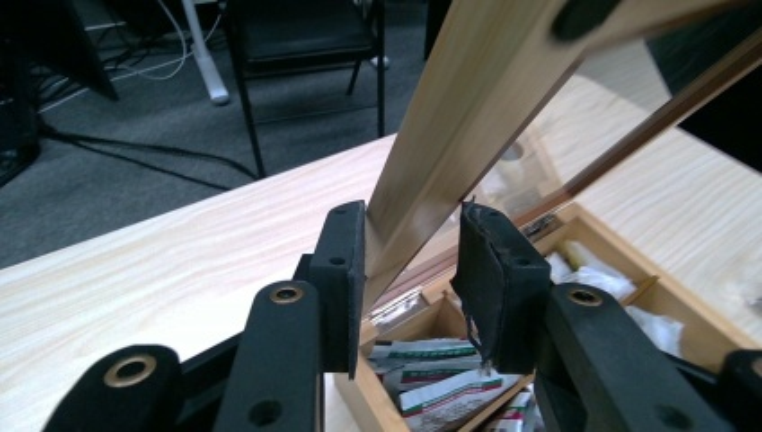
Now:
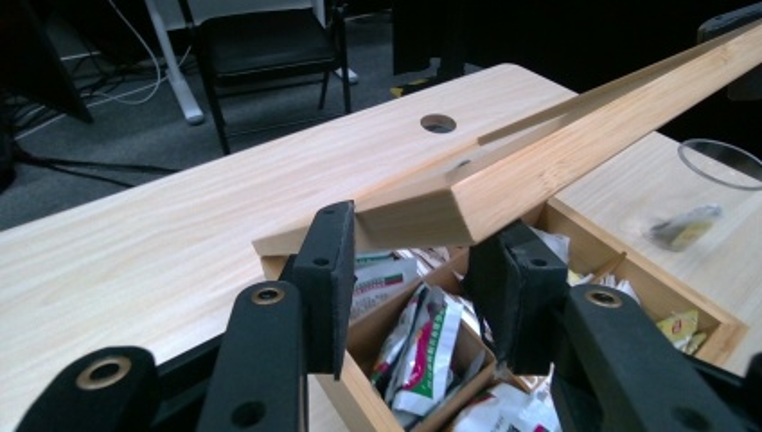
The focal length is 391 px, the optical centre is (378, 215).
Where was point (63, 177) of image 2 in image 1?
[88, 155]
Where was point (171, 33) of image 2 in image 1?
[199, 6]
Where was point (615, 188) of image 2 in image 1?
[708, 240]
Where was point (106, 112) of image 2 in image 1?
[131, 87]
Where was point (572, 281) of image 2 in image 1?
hidden
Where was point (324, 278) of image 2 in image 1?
on the gripper
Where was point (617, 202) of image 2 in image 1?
[711, 259]
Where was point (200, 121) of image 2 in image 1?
[225, 102]
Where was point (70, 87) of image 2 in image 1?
[95, 60]
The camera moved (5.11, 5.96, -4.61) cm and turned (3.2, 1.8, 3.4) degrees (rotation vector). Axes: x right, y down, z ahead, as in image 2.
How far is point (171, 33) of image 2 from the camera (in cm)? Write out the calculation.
In image 1: (199, 6)
Lens distortion: small
Without the rotation = (199, 6) rotated by (-3.2, -1.8, -3.4) degrees = (178, 41)
Disparity in y = 41 - 33 = 8 px, too small to triangulate
Estimated depth ~ 181.9 cm
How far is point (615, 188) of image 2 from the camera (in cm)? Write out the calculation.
In image 1: (708, 240)
Lens distortion: small
Without the rotation = (708, 240) rotated by (-3.2, -1.8, -3.4) degrees = (690, 242)
Disparity in x = 690 - 615 = 75 px
Pixels from centre = 690 - 378 = 312 px
Depth = (focal length * move right - pixels from centre * move ahead) / disparity = (391 * 5.11 - 312 * (-4.61)) / 75 = (1998.01 - (-1438.32)) / 75 = 3436.33 / 75 = 45.8 cm
